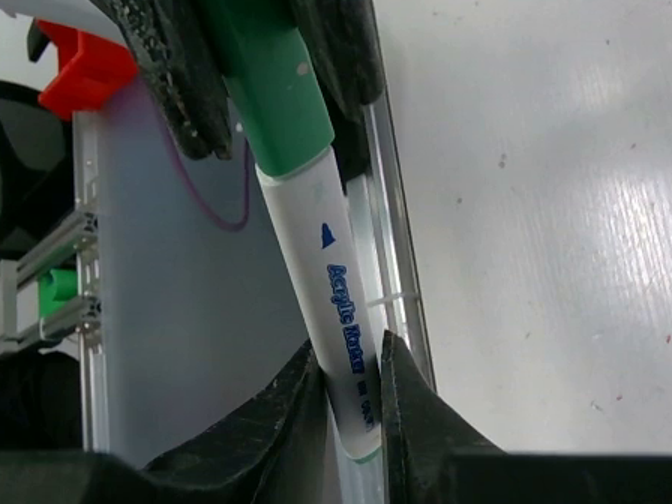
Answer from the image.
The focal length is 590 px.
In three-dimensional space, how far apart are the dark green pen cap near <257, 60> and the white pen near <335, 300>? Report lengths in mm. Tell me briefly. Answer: Around 48 mm.
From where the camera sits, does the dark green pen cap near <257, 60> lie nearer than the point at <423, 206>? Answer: yep
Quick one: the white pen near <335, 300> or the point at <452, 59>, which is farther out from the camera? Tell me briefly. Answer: The point at <452, 59>.
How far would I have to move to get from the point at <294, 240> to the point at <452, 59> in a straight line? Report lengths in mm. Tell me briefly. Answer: Close to 363 mm.
